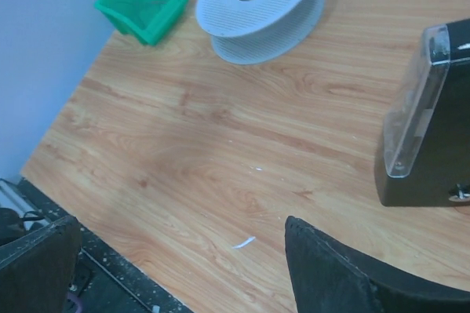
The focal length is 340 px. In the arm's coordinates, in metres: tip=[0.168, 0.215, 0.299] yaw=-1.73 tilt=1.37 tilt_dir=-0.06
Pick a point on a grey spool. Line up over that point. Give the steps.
Grey spool: pixel (256, 27)
Spot straight below the gripper: (305, 303)
Offset right in the image ≈ 0.001 m
Offset up in the image ≈ 0.375 m
Image right, in the arm's axes = (cos(yaw), sin(yaw)) = (cos(-1.73), sin(-1.73)) = (-0.159, -0.987)
Image up, in the arm's axes = (-sin(yaw), cos(yaw)) = (0.987, -0.159)
Move = offset right * image right + offset up * image up = 0.001 * (-0.159, -0.987) + 0.375 * (0.987, -0.159) = (0.370, -0.061) m
New position = tip + move = (0.168, 0.215) + (0.370, -0.061) = (0.538, 0.154) m
Distance to move = sqrt(0.370^2 + (-0.061)^2) = 0.375 m
Lined up already (within 0.02 m)? 0.375 >= 0.02, so no
